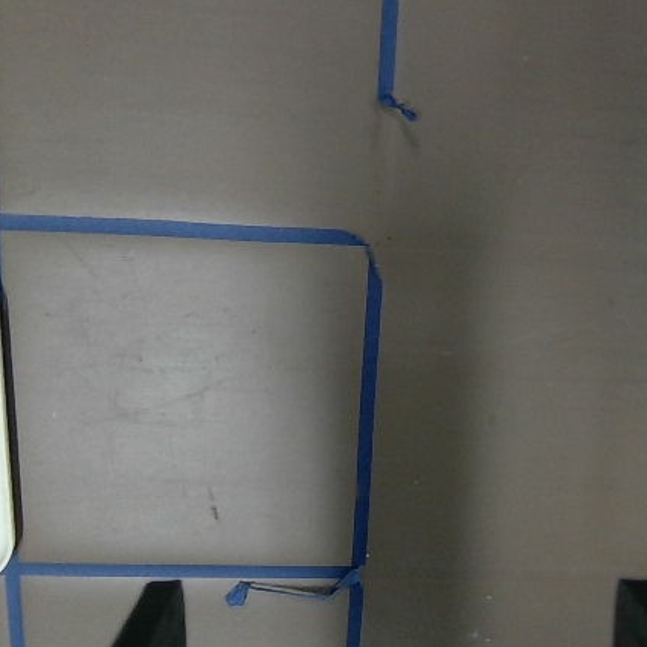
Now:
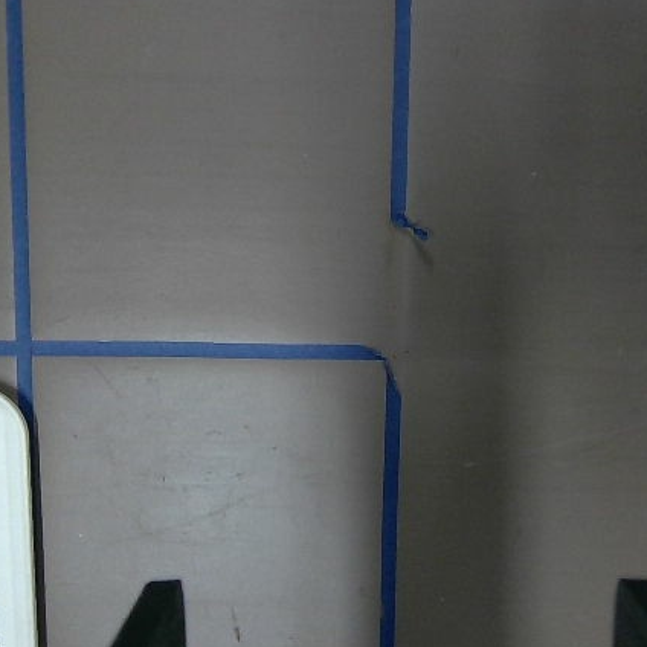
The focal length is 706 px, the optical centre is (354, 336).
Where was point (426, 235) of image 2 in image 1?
[414, 116]
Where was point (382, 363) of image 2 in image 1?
[364, 249]
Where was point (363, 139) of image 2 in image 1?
[353, 9]
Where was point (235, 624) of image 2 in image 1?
[212, 504]
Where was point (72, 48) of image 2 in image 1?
out of view
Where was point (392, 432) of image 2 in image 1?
[372, 319]
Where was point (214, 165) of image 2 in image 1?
[193, 30]
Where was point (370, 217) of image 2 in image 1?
[356, 94]
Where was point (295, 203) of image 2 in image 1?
[279, 76]
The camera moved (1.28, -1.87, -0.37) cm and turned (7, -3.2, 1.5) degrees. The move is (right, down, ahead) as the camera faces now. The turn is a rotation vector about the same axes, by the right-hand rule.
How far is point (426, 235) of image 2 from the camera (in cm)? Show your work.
Match in image 1: (414, 116)
Lens distortion: small
With the camera's turn undone = (414, 116) rotated by (-7, 3.2, -1.5) degrees = (447, 205)
Disparity in y = 205 − 235 = -30 px
Pixels from centre = 205 − 336 = -131 px
Depth = (focal length × move down − pixels from centre × move ahead) / disparity = (706 × (-1.87) − (-131) × (-0.37)) / (-30) = (-1320.22 − 48.47) / (-30) = -1368.69 / (-30) = 45.6 cm
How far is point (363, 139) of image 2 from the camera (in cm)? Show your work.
Match in image 1: (353, 9)
Lens distortion: small
With the camera's turn undone = (353, 9) rotated by (-7, 3.2, -1.5) degrees = (385, 108)
Disparity in y = 108 − 139 = -31 px
Pixels from centre = 108 − 336 = -228 px
Depth = (focal length × move down − pixels from centre × move ahead) / disparity = (706 × (-1.87) − (-228) × (-0.37)) / (-31) = (-1320.22 − 84.36) / (-31) = -1404.58 / (-31) = 45.3 cm
